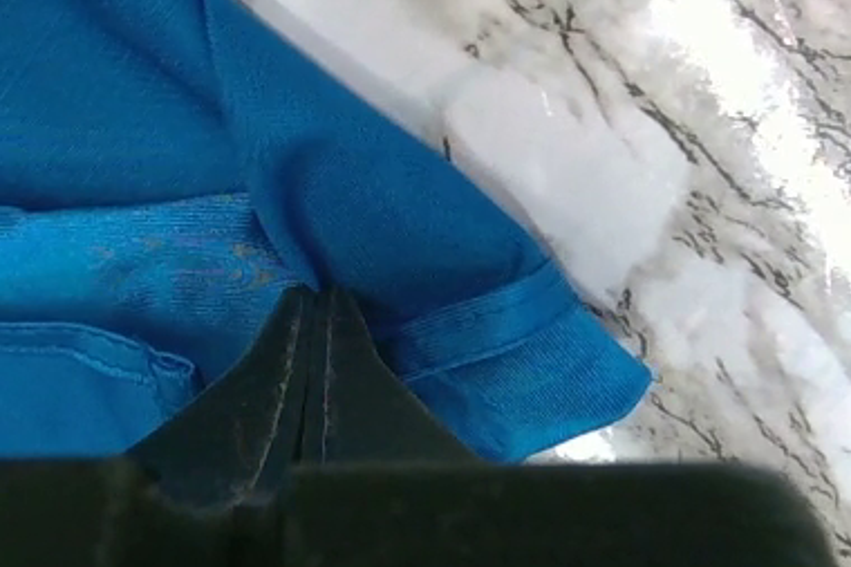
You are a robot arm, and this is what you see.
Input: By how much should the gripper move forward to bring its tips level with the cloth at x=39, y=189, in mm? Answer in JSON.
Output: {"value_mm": 18}
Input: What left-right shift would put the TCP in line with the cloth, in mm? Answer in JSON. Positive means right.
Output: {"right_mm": -49}
